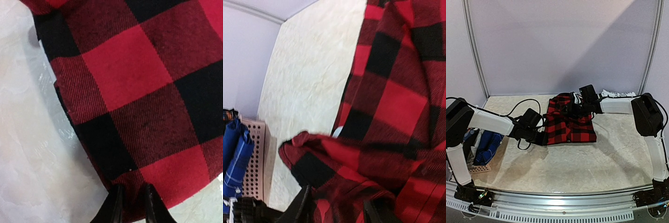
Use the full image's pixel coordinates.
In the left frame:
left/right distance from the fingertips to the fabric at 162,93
right: 0.015 metres
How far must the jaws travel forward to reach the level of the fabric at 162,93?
about 0.018 metres
